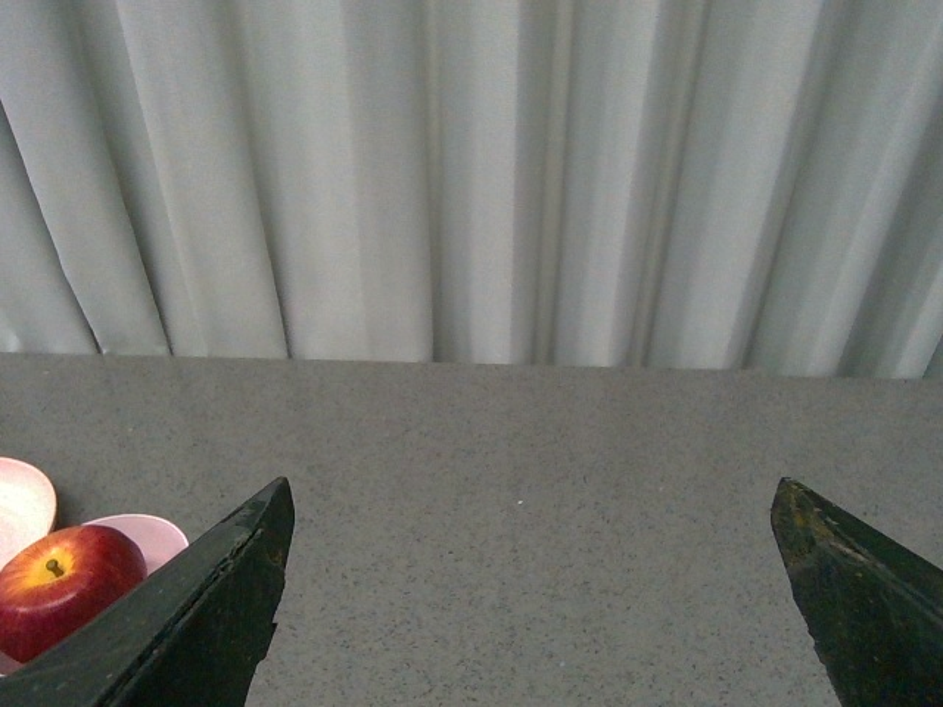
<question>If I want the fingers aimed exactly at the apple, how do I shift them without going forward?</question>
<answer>23.2 centimeters left, then 19.8 centimeters down</answer>
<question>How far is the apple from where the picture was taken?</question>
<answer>roughly 32.9 centimeters</answer>
